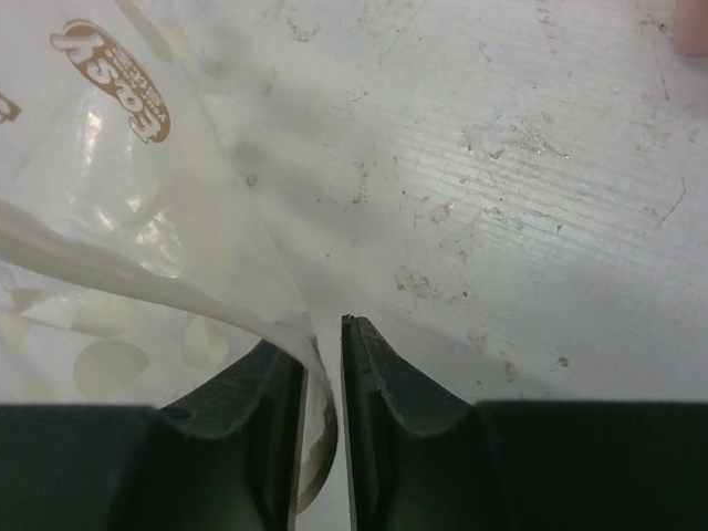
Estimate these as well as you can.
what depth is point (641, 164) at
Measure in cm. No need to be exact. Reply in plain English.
Point (641, 164) is at a depth of 18 centimeters.

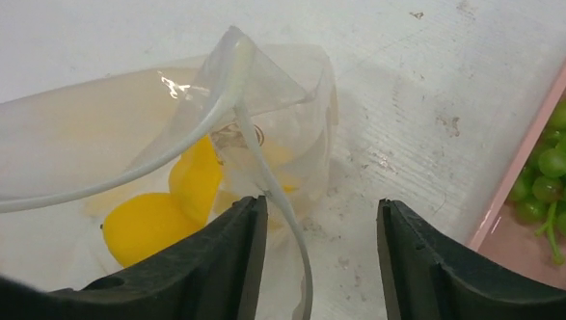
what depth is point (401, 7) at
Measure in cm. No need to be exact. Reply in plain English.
Point (401, 7) is at a depth of 34 centimeters.

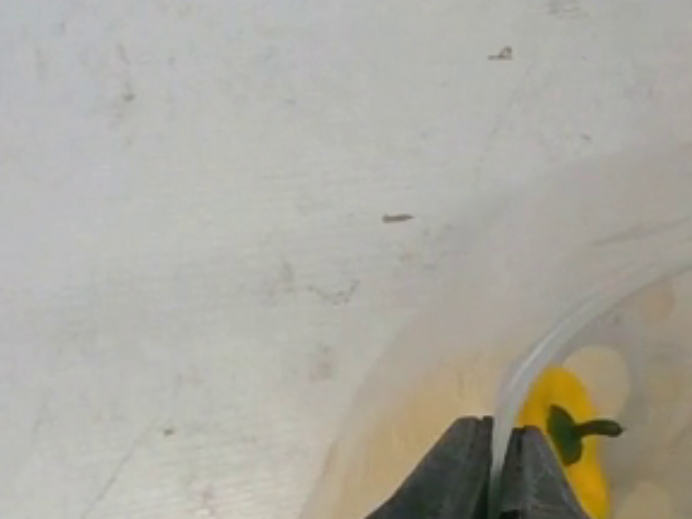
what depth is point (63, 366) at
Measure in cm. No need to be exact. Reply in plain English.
Point (63, 366) is at a depth of 42 centimeters.

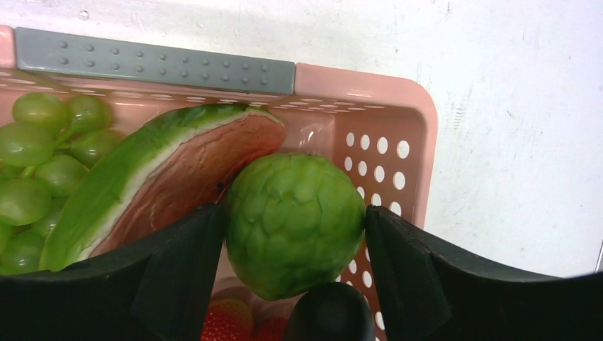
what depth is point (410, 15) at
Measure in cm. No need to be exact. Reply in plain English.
Point (410, 15) is at a depth of 21 centimeters.

